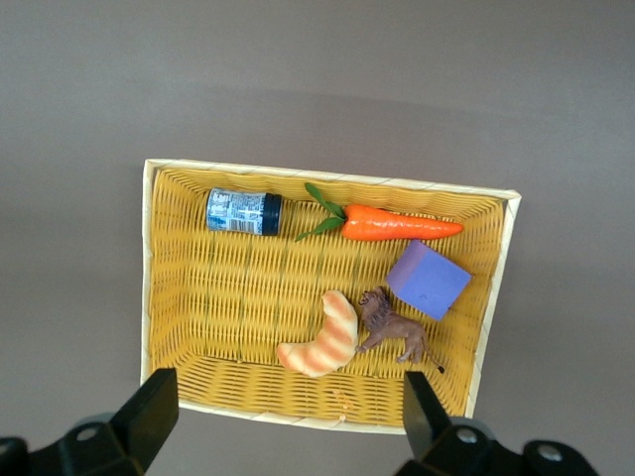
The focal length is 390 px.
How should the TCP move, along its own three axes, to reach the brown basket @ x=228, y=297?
Left by 100 millimetres, down by 48 millimetres, forward by 312 millimetres
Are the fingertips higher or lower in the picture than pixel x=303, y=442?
Higher
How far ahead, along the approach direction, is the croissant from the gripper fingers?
Roughly 287 millimetres
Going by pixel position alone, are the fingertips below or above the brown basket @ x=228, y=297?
Below
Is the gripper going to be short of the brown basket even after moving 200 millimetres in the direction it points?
Yes
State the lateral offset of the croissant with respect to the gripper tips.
Right by 9 millimetres
